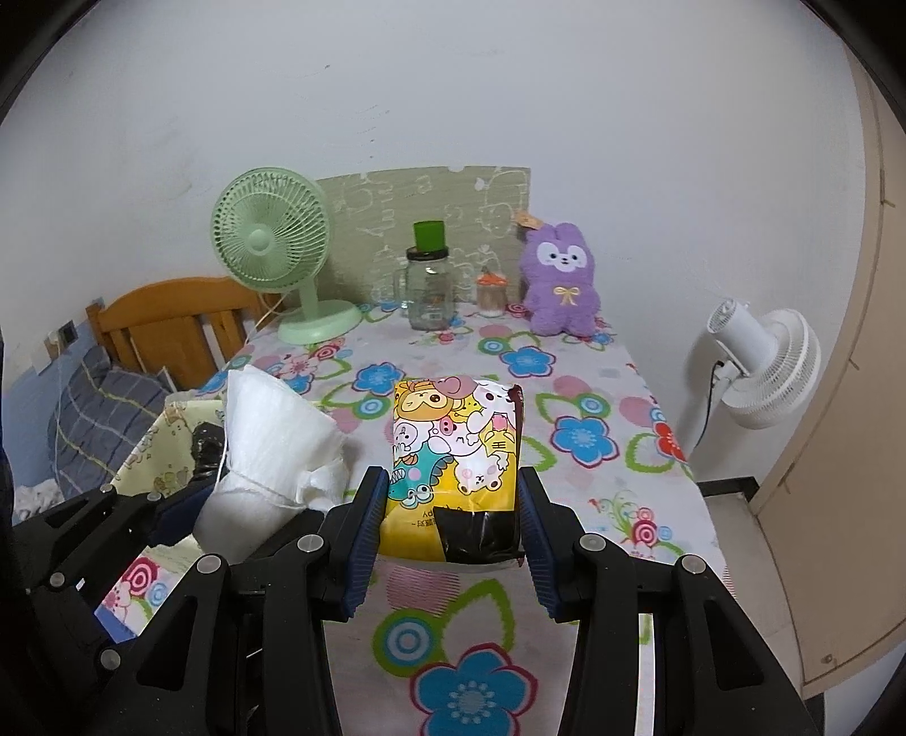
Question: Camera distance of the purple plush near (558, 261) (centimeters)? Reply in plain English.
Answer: The distance from the camera to the purple plush near (558, 261) is 55.3 cm.

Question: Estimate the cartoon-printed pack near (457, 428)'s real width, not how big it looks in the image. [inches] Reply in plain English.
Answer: The physical width of the cartoon-printed pack near (457, 428) comes out to 1.6 in.

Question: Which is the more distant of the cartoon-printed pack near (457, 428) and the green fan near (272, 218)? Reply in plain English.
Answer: Comparing the cartoon-printed pack near (457, 428) with the green fan near (272, 218), the object at greater depth is the green fan.

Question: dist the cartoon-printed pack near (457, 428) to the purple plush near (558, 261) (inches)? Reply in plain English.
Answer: The actual distance between the cartoon-printed pack near (457, 428) and the purple plush near (558, 261) is close to 20.5 in.

